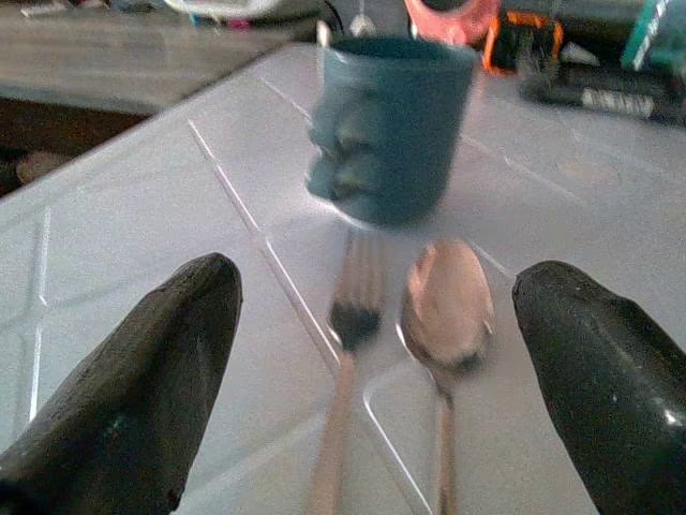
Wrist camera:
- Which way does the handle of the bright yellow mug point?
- The mug is actually dark teal rather than yellow, and its handle points to the left.
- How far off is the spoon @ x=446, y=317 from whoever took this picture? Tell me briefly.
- It's roughly 16.9 cm from the lens.
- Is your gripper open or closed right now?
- My gripper is open, with a wide gap between its two dark fingers.
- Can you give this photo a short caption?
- A fork and a spoon lie side by side on a pale surface in front of a mug.
